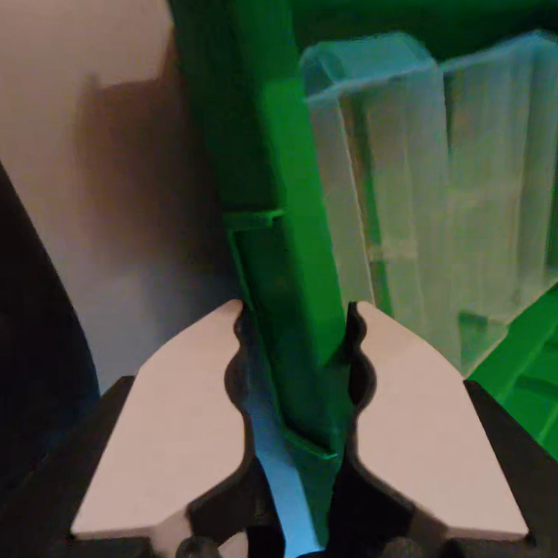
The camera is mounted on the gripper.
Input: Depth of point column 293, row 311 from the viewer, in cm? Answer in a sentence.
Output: The z-distance from the camera to point column 293, row 311 is 11.2 cm.
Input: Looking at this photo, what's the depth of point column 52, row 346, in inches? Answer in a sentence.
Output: Point column 52, row 346 has a depth from the camera of 4.0 in.
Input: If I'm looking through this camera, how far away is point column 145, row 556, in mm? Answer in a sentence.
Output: Point column 145, row 556 lies at roughly 56 mm from the camera.
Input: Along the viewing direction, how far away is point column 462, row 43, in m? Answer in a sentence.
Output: The estimated depth of point column 462, row 43 from the camera is 0.223 m.
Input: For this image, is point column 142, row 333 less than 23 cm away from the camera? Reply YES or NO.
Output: YES
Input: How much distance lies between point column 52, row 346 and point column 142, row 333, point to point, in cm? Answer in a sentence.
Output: A straight line from point column 52, row 346 to point column 142, row 333 would be 3.3 cm long.
